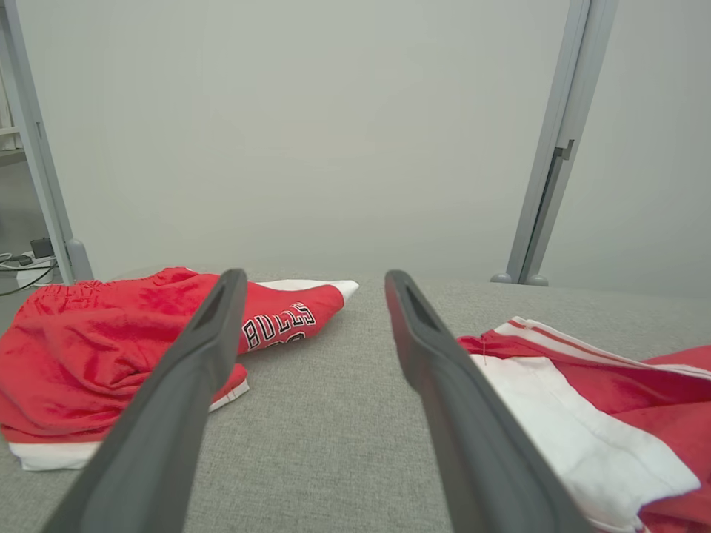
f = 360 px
Give a pixel on a grey post, and its distance along the optical axis in cm.
x=548, y=163, 66 centimeters

